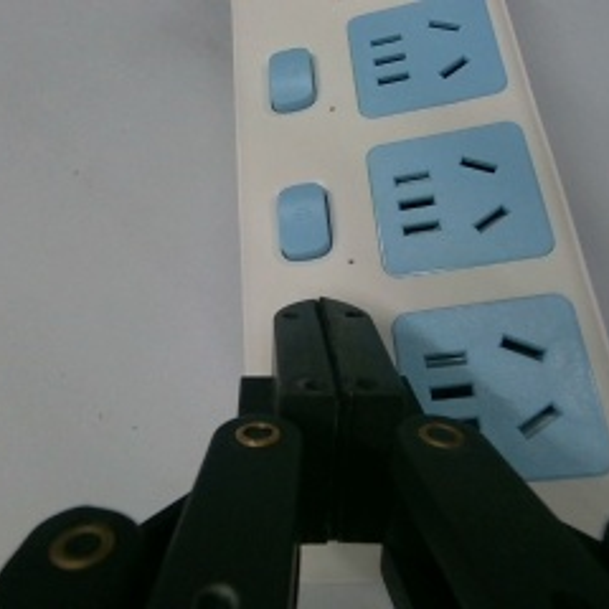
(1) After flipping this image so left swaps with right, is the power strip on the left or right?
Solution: left
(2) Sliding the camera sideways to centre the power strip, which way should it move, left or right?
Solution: right
